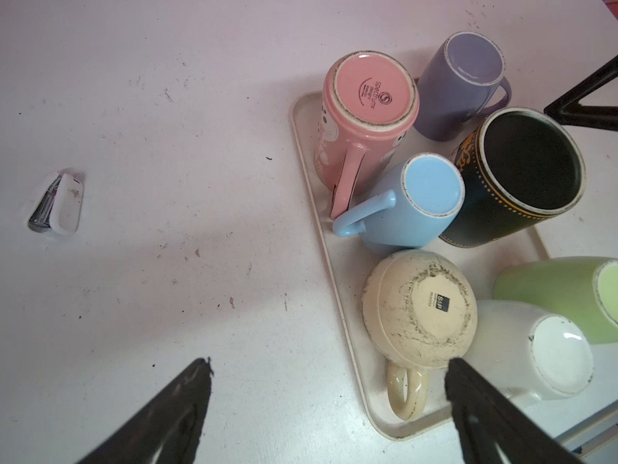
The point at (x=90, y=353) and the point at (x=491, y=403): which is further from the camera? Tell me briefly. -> It would be the point at (x=90, y=353).
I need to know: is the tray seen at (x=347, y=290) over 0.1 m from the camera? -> yes
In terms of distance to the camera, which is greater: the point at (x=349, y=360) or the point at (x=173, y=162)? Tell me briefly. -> the point at (x=173, y=162)
